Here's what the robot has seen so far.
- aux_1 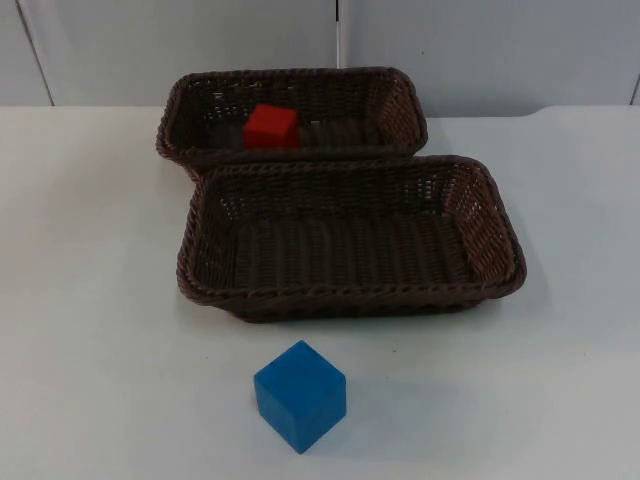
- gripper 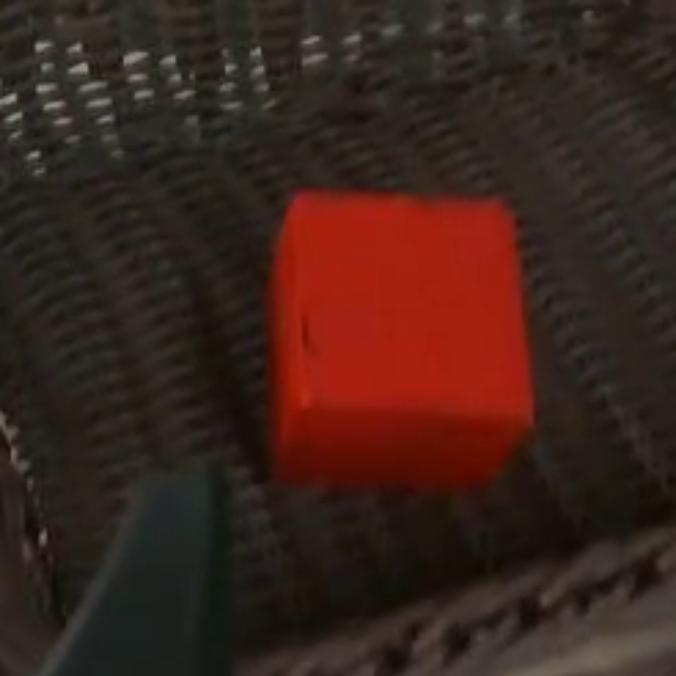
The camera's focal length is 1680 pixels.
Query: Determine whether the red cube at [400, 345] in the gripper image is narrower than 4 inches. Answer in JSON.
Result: {"answer": true}
